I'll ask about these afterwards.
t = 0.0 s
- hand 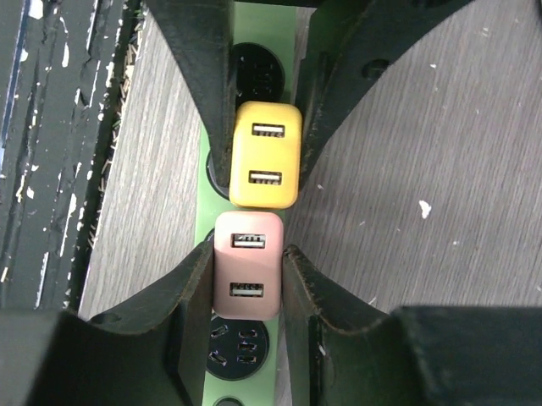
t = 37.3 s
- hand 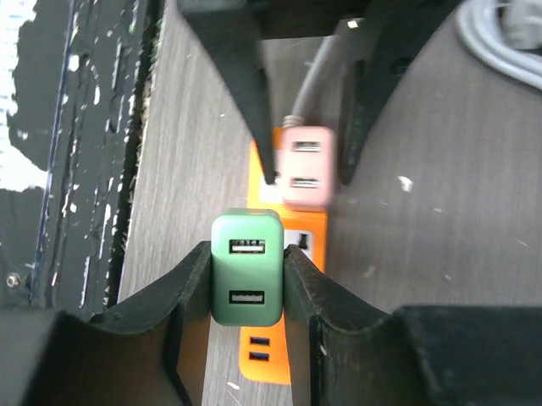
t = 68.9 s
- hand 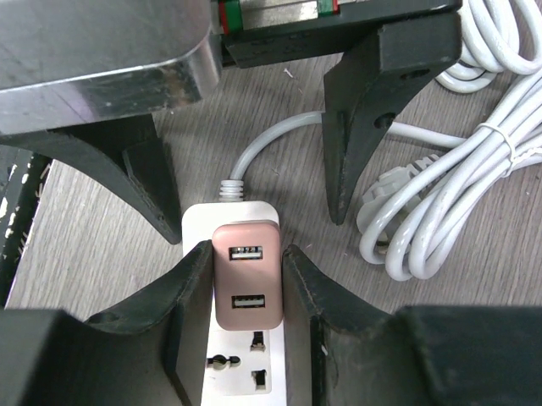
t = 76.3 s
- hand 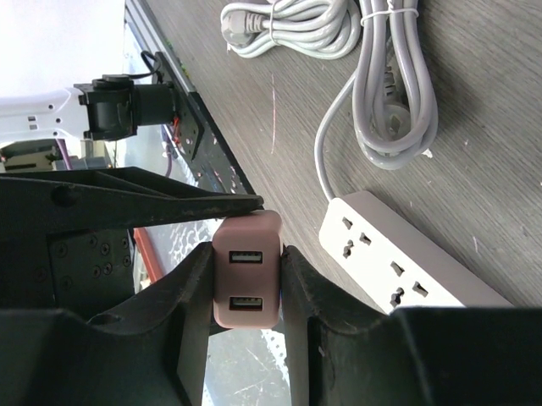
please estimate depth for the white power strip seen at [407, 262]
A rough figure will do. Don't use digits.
two hundred thirty-four millimetres

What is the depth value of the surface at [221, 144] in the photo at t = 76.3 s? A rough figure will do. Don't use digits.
four hundred eighty-nine millimetres

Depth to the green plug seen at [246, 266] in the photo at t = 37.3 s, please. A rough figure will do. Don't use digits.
one hundred twenty-six millimetres

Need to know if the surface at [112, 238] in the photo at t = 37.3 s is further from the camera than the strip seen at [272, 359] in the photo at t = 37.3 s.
yes

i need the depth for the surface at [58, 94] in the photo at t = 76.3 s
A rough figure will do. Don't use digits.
four hundred sixty-three millimetres

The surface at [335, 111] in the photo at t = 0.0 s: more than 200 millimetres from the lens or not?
no

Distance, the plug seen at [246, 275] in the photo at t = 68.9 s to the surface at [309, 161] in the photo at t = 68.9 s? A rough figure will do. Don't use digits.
ninety-nine millimetres

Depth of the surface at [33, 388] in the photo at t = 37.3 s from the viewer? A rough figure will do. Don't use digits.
thirty-one millimetres

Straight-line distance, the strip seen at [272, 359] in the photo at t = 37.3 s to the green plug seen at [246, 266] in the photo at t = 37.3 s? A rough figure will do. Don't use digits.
one hundred twenty-one millimetres

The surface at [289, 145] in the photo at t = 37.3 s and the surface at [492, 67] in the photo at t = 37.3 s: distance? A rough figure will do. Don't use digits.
one hundred sixty-five millimetres

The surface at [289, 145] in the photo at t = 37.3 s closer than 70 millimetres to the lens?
no

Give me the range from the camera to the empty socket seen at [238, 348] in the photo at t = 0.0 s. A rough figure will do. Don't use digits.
one hundred seventy-seven millimetres

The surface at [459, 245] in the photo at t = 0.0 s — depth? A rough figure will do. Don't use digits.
two hundred twenty millimetres

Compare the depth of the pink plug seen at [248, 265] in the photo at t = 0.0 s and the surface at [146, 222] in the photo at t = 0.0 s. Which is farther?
the surface at [146, 222] in the photo at t = 0.0 s

